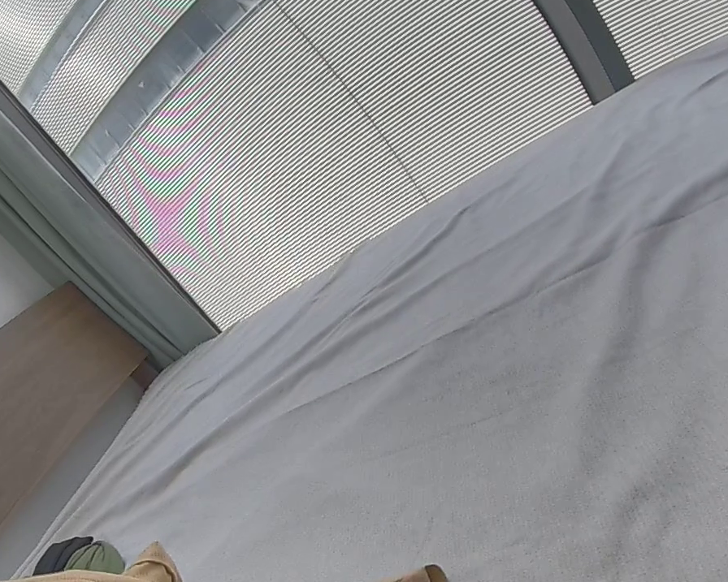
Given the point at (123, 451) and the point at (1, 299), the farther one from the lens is the point at (1, 299).
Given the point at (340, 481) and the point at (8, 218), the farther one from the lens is the point at (8, 218).
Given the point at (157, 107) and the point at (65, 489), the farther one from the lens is the point at (157, 107).
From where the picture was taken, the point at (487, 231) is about 667mm away.
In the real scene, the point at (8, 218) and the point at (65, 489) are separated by 933mm, point to point.
